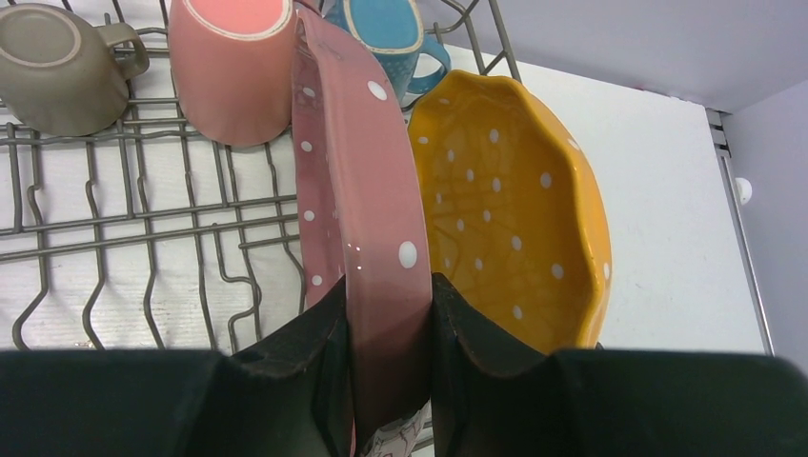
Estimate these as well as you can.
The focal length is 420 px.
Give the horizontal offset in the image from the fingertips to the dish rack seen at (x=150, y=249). 16.4 cm to the left
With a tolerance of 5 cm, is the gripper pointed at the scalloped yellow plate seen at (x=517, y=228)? no
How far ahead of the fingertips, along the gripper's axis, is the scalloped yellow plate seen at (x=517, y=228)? 5.9 cm
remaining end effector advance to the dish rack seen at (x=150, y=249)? 8.3 cm
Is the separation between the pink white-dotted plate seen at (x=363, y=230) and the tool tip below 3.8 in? yes
